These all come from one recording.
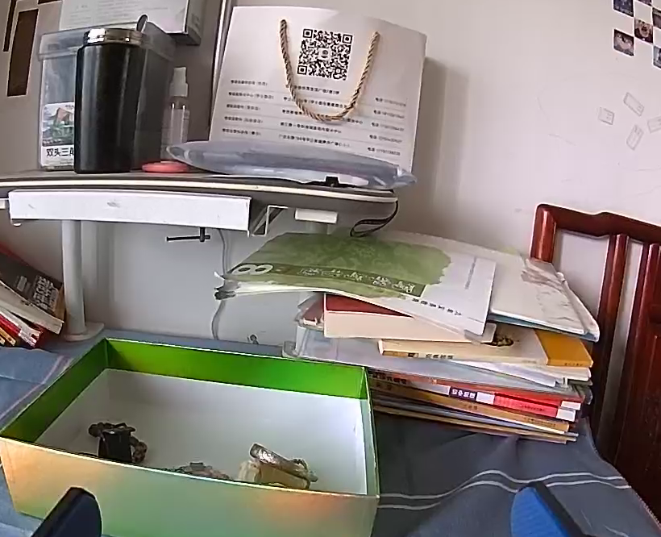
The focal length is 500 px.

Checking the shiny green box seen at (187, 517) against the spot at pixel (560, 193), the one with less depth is the shiny green box seen at (187, 517).
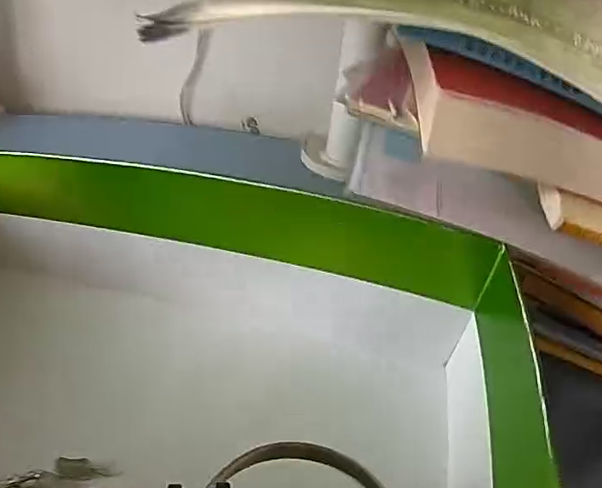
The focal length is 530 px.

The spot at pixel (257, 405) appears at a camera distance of 0.198 meters.
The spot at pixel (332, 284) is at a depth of 0.220 meters.
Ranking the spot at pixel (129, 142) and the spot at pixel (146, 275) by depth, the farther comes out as the spot at pixel (129, 142).
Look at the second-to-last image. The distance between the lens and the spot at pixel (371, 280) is 0.458 meters.
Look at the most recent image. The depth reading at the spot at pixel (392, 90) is 0.243 meters.
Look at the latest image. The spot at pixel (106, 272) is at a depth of 0.228 meters.
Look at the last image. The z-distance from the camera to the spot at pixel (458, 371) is 0.212 meters.
